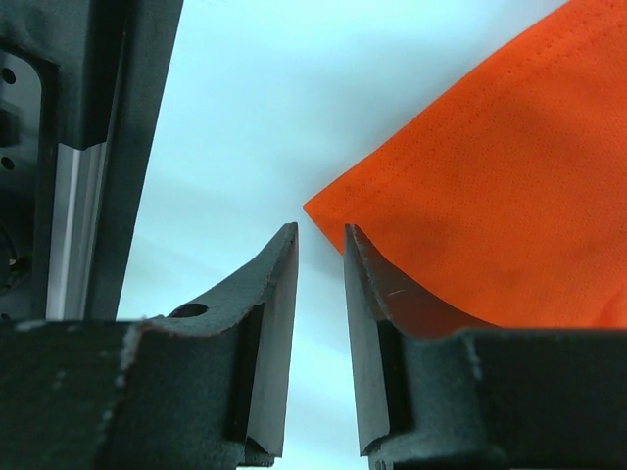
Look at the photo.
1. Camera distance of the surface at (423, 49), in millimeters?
Depth: 155 millimeters.
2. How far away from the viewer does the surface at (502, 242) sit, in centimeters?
Somewhere near 17.1 centimeters.
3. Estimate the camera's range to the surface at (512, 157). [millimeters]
It's 158 millimeters away.
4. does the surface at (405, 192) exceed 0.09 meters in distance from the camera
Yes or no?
yes
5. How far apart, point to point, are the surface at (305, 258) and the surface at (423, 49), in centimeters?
11.0 centimeters
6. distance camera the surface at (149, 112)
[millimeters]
The depth is 188 millimeters.
